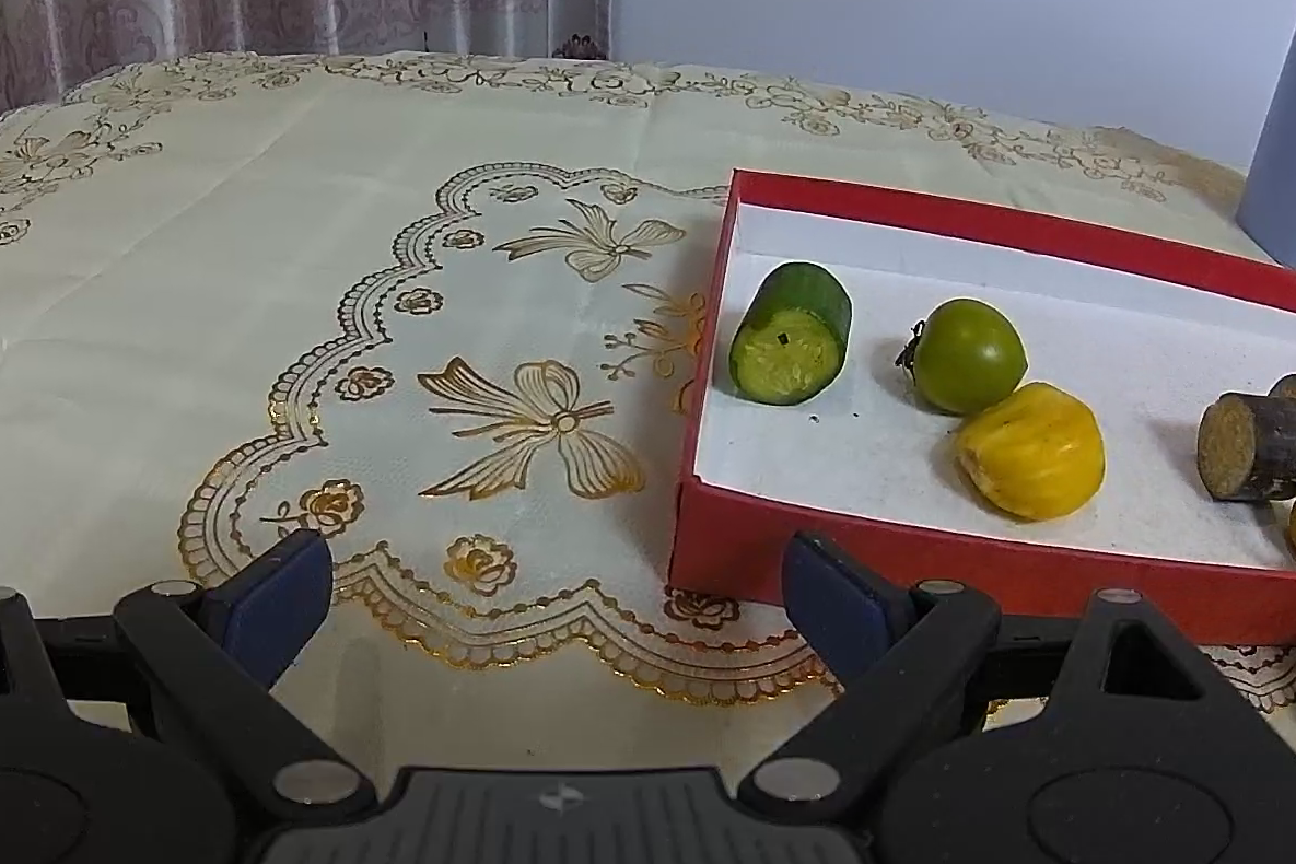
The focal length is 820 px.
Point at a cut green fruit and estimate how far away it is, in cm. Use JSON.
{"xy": [793, 335], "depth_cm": 22.6}
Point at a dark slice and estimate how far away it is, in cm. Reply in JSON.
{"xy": [1254, 444], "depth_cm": 17.8}
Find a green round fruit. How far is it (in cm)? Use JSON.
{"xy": [962, 360], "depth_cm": 21.9}
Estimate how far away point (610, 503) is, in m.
0.206
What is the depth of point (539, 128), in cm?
44.9
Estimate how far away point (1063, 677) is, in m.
0.070
